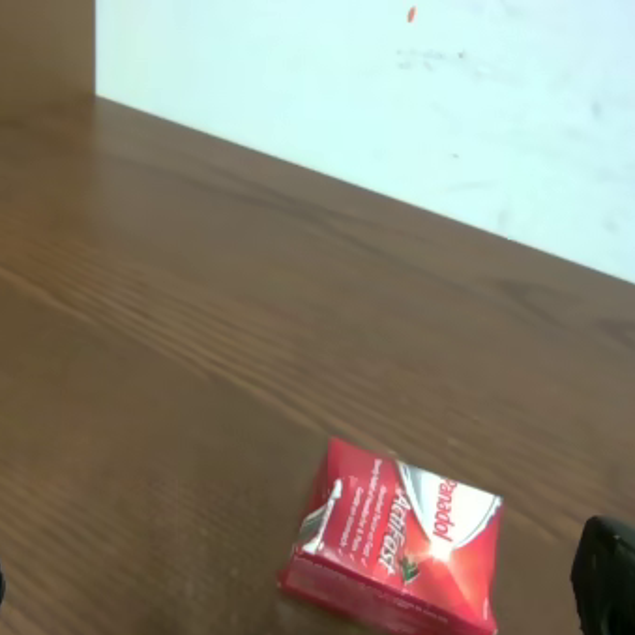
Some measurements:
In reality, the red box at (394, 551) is 7.9 cm wide.
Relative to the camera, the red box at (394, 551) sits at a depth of 24.8 cm.
